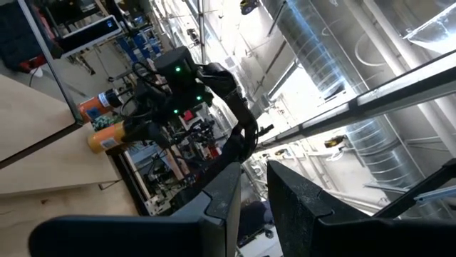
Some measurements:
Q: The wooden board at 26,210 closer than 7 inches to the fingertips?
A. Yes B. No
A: B
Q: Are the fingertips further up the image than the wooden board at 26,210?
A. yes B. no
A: A
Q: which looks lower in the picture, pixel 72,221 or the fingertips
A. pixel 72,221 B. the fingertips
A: A
